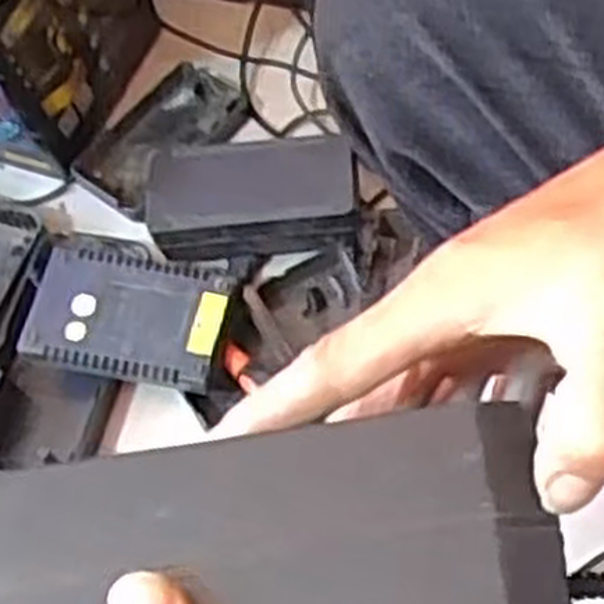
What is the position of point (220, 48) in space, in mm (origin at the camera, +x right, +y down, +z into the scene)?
(-74, -237, 1034)

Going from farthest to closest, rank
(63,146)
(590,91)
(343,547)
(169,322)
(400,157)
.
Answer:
(63,146) > (169,322) > (400,157) > (590,91) > (343,547)

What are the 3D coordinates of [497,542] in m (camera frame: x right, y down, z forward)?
(0.051, 0.063, 0.280)

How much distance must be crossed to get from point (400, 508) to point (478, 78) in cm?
20.5

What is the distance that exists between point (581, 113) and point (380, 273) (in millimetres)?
457

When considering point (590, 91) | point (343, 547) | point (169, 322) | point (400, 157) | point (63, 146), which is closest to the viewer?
point (343, 547)

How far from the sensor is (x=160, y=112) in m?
1.014

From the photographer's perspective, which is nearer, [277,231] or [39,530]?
[39,530]

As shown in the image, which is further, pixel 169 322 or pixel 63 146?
pixel 63 146

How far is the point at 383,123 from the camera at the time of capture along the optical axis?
45.5cm

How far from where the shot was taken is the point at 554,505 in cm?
28.4

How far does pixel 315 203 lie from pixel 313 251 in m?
0.056

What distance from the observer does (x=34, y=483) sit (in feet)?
1.004

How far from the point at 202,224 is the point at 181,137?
0.516 ft

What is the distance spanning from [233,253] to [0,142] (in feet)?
0.791

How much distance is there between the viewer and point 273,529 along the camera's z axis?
0.960 feet

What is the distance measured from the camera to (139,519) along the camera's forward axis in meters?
0.300

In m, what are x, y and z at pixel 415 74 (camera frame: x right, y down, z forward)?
(0.046, -0.093, 0.441)

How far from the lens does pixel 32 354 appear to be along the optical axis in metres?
0.865

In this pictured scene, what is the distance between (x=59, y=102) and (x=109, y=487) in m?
0.694

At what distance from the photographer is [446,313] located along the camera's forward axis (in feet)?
0.985

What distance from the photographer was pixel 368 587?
0.281 metres
